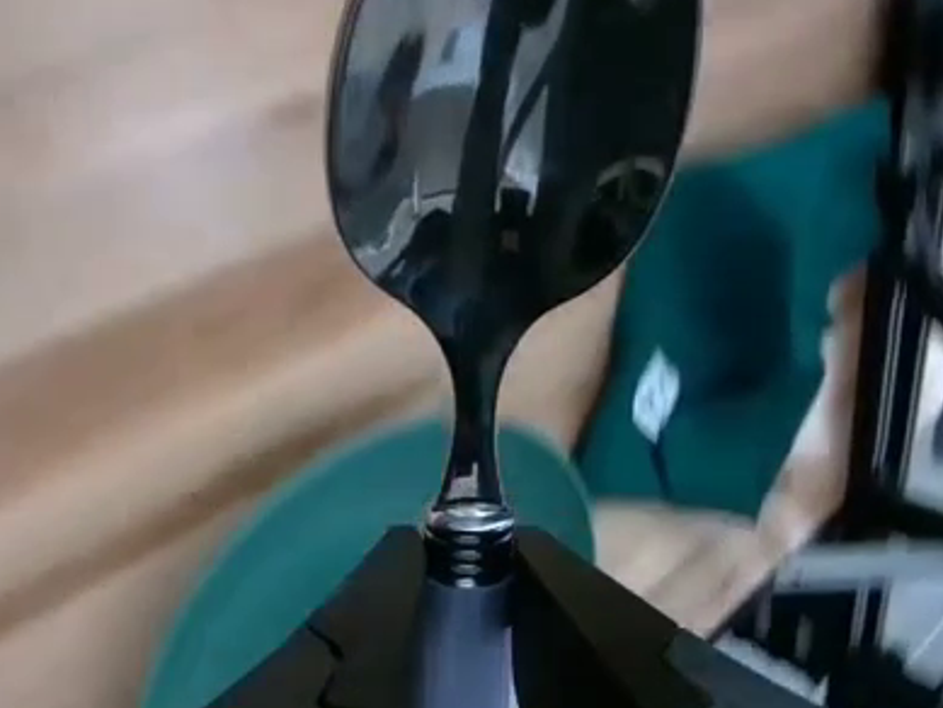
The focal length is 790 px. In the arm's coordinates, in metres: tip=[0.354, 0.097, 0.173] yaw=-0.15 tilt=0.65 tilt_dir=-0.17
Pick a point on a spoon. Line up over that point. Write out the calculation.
Spoon: pixel (512, 88)
Where the gripper would land: (76, 322)
Offset right in the picture ≈ 0.005 m
Offset up in the picture ≈ 0.062 m
Picture right, in the arm's axes = (cos(yaw), sin(yaw)) = (cos(-0.15), sin(-0.15)) = (0.989, -0.149)
Picture up, in the arm's axes = (-sin(yaw), cos(yaw)) = (0.149, 0.989)
Move = offset right × picture right + offset up × picture up = 0.005 × (0.989, -0.149) + 0.062 × (0.149, 0.989) = (0.014, 0.061) m
Target = tip + move = (0.354, 0.097) + (0.014, 0.061) = (0.368, 0.158) m
Distance to move = √(0.014² + 0.061²) = 0.063 m
Lined up before the move (within 0.02 m)? 0.063 ≥ 0.02, so no
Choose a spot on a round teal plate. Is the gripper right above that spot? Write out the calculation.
Round teal plate: pixel (362, 493)
Where the gripper would land: (76, 322)
Offset right in the picture ≈ 0.103 m
Offset up in the picture ≈ -0.087 m
Picture right, in the arm's axes = (cos(yaw), sin(yaw)) = (cos(-0.15), sin(-0.15)) = (0.989, -0.149)
Picture up, in the arm's axes = (-sin(yaw), cos(yaw)) = (0.149, 0.989)
Move = offset right × picture right + offset up × picture up = 0.103 × (0.989, -0.149) + (-0.087) × (0.149, 0.989) = (0.089, -0.101) m
Target = tip + move = (0.354, 0.097) + (0.089, -0.101) = (0.443, -0.004) m
Distance to move = √(0.089² + (-0.101)²) = 0.135 m
Lined up (within 0.02 m)? 0.135 ≥ 0.02, so no
